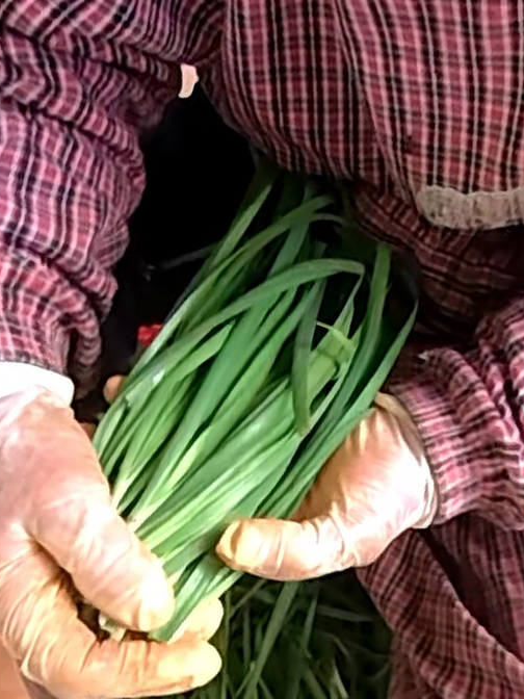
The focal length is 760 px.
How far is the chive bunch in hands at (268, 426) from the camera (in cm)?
37.3
